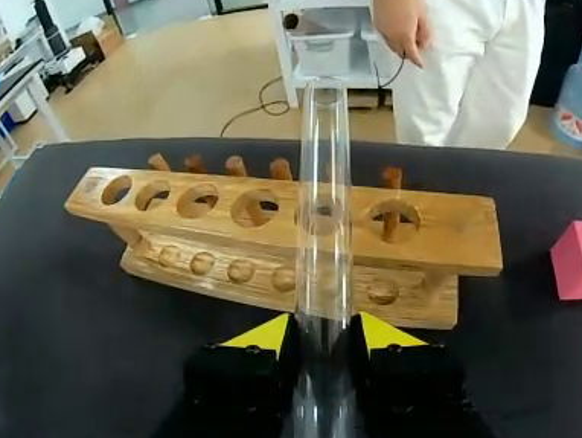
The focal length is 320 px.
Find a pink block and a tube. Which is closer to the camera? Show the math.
Pink block: pixel (578, 260), depth ≈ 16.0 cm
Tube: pixel (325, 405), depth ≈ 9.3 cm
Comparison: 9.3 < 16.0
Closer to the camera: tube
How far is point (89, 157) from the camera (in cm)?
31.2
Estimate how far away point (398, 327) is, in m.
0.18
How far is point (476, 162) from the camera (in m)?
0.26
